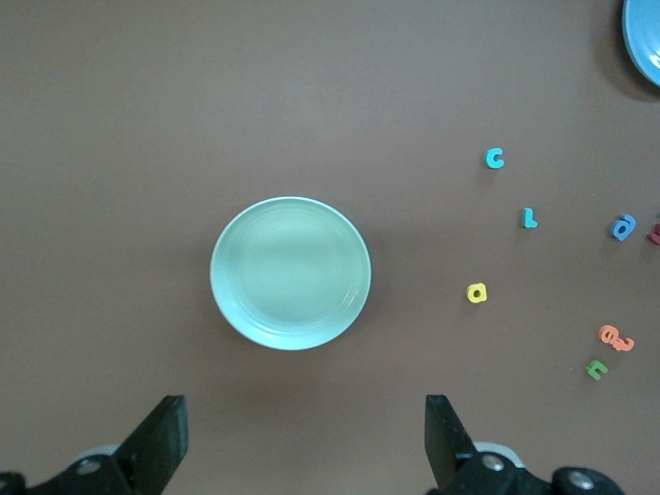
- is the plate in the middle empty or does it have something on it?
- empty
- Which one is farther, camera-wise: pixel (430, 286) or pixel (472, 462)? Answer in a sentence.
- Between pixel (430, 286) and pixel (472, 462), the more distant from the lens is pixel (430, 286).
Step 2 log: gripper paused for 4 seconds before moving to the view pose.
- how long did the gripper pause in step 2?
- It paused for 4 seconds.
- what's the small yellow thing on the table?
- It's a small yellow letter, looks like an 'a'.
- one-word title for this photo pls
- Tabletop
- What is the true 3D distance from pixel (430, 286) to the green plate at (290, 272)? A rough figure will do. Answer in a sentence.
- distance from pixel (430, 286) to the green plate at (290, 272) is roughly 187 mm
- What's the depth of the green plate at (290, 272) in this frame? A rough figure will do. Answer in a sentence.
- The camera's distance to the green plate at (290, 272) comes out to 520 mm.
